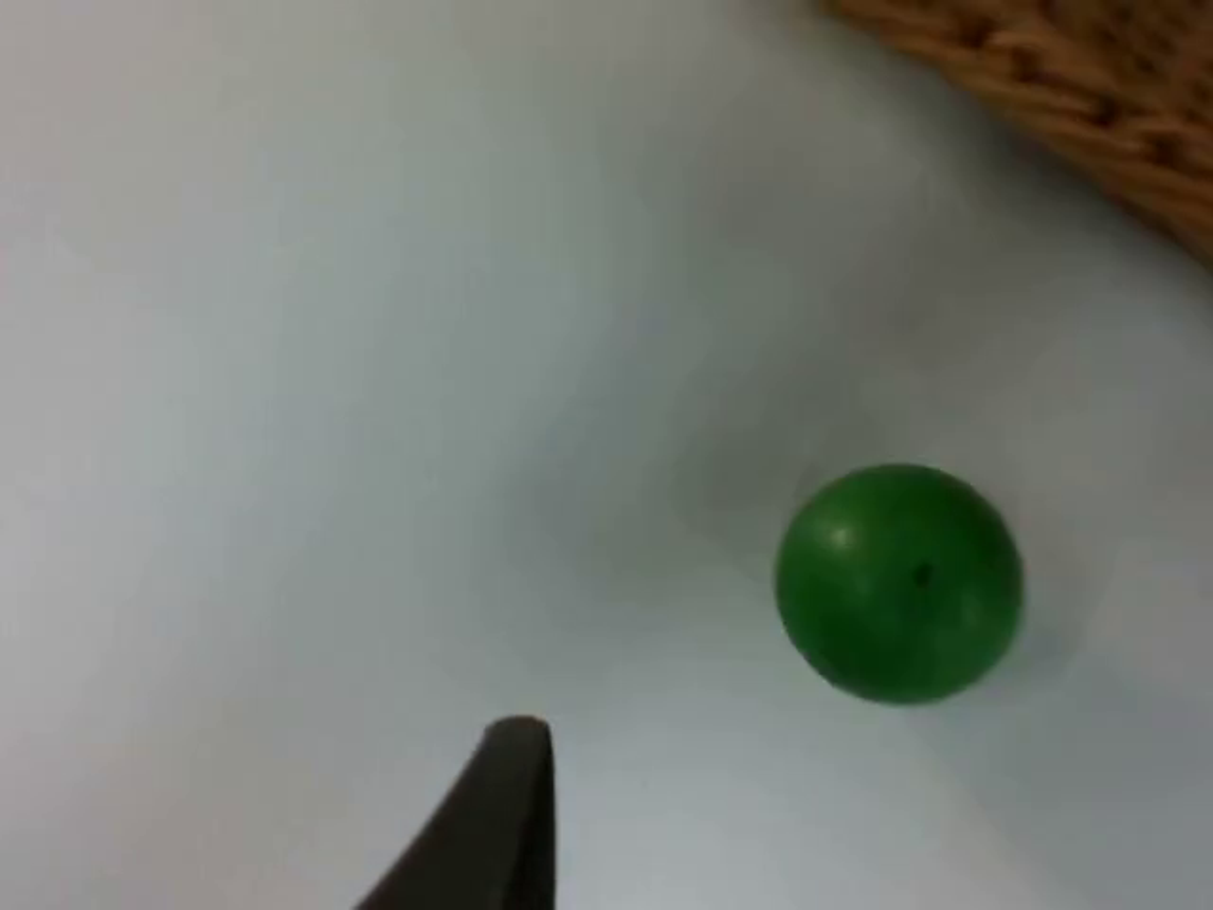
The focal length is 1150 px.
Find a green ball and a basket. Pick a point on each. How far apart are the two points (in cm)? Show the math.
Green ball: pixel (899, 569), depth ≈ 19.6 cm
Basket: pixel (1105, 80), depth ≈ 18.8 cm
Difference across the image ≈ 8.5 cm
Depth difference = 19.6 - 18.8 = 0.8 cm
Total distance = √(difference across the image² + depth difference²) = √(8.5² + 0.8²) = 8.5 cm
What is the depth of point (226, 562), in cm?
24.2
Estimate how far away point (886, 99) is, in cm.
24.7
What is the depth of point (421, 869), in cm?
8.4
